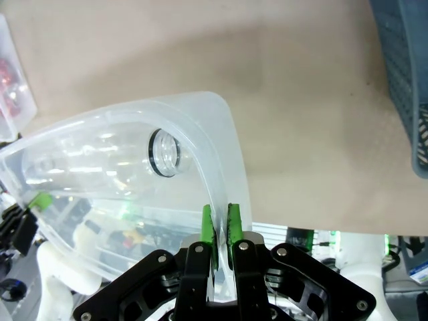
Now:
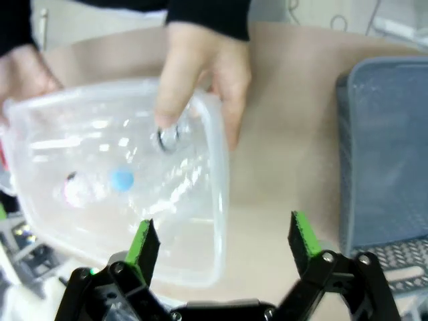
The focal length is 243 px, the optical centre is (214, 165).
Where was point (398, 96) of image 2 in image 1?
out of view
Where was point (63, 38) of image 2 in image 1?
out of view
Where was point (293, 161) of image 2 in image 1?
out of view
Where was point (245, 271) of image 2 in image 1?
[278, 155]
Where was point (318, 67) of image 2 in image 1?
out of view
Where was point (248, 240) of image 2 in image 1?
[272, 108]
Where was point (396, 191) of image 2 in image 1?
out of view
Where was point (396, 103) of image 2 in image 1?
out of view
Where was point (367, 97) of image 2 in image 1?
out of view
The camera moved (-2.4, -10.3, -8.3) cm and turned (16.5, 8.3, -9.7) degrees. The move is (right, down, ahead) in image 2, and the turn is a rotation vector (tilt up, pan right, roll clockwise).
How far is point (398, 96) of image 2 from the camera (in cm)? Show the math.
Match in image 1: out of view, so can't triangulate
Estimated depth ≈ 25.5 cm
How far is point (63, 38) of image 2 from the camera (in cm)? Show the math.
Match in image 1: out of view, so can't triangulate
Estimated depth ≈ 132.9 cm
